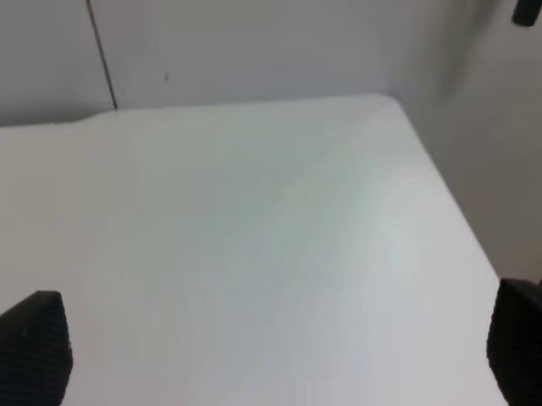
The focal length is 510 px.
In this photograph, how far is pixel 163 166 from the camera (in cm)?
57.3

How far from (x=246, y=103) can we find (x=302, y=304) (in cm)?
34.4

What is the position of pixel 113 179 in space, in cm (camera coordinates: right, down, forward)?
(-16.9, -2.6, 55.1)

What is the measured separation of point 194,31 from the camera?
61.0cm

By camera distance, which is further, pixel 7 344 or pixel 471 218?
pixel 471 218

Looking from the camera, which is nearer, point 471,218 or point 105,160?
point 105,160

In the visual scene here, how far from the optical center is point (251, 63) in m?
0.648

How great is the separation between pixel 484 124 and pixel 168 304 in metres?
0.560

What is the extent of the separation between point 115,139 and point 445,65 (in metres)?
0.434

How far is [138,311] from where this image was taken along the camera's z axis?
0.419m

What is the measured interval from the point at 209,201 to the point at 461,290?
0.252 metres

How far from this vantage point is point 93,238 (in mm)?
483

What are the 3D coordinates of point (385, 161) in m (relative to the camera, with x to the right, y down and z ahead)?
(0.130, -0.048, 0.595)

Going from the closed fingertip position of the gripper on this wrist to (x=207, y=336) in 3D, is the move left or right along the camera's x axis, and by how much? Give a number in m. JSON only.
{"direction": "left", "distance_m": 0.053}

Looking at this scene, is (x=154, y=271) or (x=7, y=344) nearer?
(x=7, y=344)

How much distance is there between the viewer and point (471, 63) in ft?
2.259

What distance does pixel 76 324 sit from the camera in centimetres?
41.1

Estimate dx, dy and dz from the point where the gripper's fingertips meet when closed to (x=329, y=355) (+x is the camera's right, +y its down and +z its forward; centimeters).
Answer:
(4.0, 8.5, 27.0)

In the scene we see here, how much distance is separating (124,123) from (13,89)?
0.457 ft

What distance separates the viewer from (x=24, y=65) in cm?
61.5

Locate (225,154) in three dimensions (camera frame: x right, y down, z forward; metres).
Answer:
(-0.054, -0.057, 0.594)

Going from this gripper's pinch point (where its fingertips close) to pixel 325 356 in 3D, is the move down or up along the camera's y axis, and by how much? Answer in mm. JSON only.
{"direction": "down", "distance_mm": 85}

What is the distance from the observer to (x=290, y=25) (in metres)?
0.620

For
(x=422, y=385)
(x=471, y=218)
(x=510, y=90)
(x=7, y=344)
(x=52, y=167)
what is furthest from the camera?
(x=471, y=218)

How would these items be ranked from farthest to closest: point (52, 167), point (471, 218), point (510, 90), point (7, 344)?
point (471, 218) → point (510, 90) → point (52, 167) → point (7, 344)

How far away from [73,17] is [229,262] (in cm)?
34.2

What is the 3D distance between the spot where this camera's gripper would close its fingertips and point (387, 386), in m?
0.282
